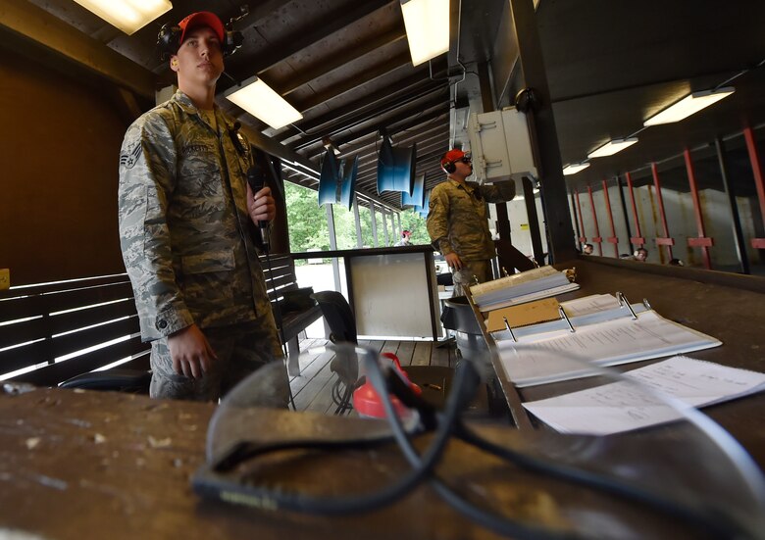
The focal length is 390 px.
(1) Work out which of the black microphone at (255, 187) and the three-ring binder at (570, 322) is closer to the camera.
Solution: the three-ring binder
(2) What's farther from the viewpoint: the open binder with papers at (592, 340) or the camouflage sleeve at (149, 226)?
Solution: the camouflage sleeve
